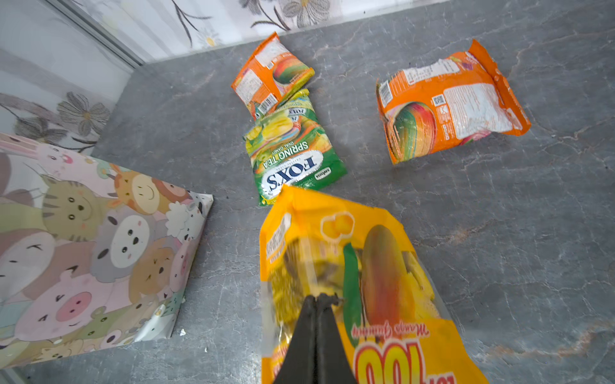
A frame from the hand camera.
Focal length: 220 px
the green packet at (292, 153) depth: 30.9cm.
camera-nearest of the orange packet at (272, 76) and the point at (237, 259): The point at (237, 259).
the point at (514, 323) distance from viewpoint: 20.1cm.
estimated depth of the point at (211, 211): 37.3cm.
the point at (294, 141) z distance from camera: 31.5cm.
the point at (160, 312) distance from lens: 28.9cm.
